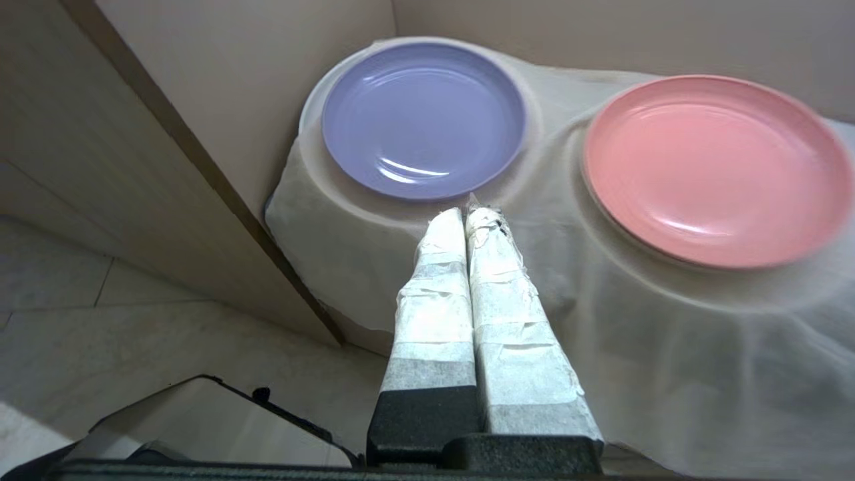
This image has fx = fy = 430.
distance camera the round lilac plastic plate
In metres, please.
0.440 metres
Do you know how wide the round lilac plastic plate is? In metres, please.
0.202 metres
